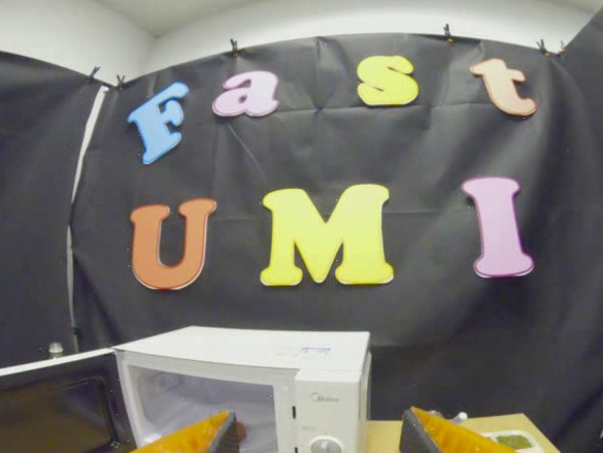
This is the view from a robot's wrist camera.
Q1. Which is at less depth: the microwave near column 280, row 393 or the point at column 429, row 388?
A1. The microwave near column 280, row 393.

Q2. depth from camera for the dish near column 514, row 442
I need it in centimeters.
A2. 40.3 centimeters.

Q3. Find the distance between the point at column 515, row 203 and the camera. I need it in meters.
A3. 0.758 meters.

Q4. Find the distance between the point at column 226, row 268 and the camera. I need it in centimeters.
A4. 92.6 centimeters.

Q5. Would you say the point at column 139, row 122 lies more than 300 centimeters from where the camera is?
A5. No.

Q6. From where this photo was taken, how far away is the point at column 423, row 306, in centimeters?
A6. 76.8 centimeters.

